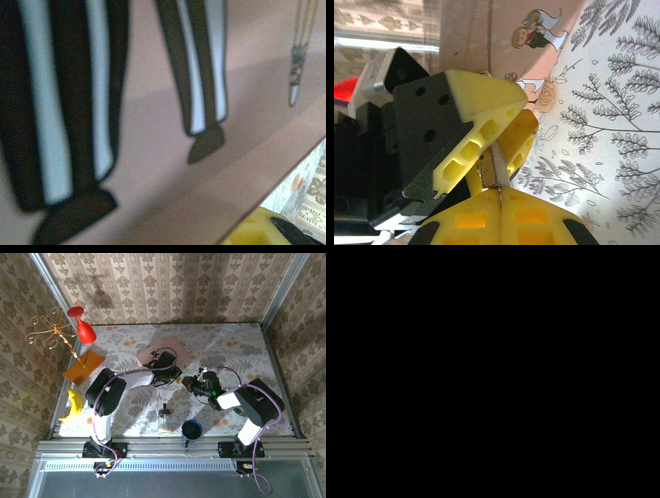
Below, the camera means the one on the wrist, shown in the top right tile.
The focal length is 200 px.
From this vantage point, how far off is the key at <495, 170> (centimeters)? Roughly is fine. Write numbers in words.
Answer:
nine centimetres
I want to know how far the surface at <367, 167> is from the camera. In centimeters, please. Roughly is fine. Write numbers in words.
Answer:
nine centimetres
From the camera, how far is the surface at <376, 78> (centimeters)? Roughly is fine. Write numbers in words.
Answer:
thirteen centimetres
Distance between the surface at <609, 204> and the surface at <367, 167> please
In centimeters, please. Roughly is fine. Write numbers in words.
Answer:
thirteen centimetres
